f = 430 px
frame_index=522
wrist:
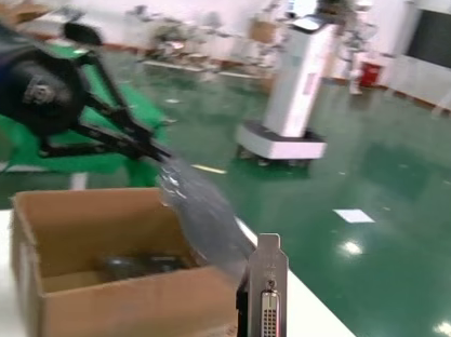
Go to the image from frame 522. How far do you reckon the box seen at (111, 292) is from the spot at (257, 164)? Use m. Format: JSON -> {"estimate_m": 3.06}
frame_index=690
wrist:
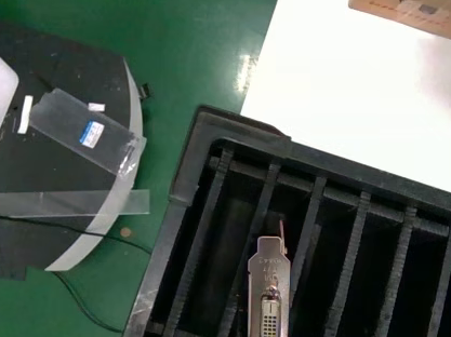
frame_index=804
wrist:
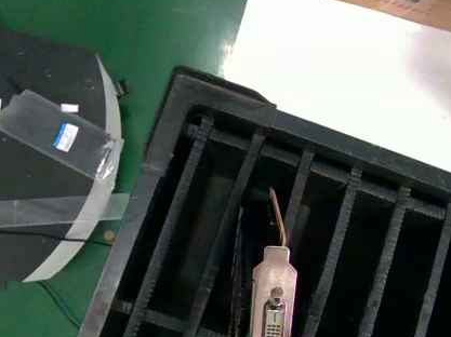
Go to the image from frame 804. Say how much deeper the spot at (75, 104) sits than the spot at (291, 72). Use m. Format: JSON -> {"estimate_m": 0.43}
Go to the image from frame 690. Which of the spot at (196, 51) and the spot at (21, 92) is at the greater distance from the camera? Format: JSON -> {"estimate": "spot at (196, 51)"}
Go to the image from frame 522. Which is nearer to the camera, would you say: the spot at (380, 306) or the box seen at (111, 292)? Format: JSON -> {"estimate": "box seen at (111, 292)"}
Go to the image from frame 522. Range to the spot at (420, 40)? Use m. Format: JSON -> {"estimate_m": 7.00}
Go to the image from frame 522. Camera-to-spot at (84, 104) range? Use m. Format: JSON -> {"estimate_m": 0.41}
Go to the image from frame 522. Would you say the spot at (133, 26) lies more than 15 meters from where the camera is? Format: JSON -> {"estimate": false}
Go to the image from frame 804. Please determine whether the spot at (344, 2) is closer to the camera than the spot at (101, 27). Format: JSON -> {"estimate": true}
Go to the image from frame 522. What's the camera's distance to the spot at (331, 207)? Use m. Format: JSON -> {"estimate_m": 3.02}
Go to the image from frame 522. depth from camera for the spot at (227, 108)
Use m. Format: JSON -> {"estimate_m": 5.07}
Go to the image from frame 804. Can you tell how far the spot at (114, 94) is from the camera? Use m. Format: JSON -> {"estimate_m": 0.98}
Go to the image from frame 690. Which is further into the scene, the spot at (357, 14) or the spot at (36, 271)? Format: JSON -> {"estimate": "spot at (36, 271)"}
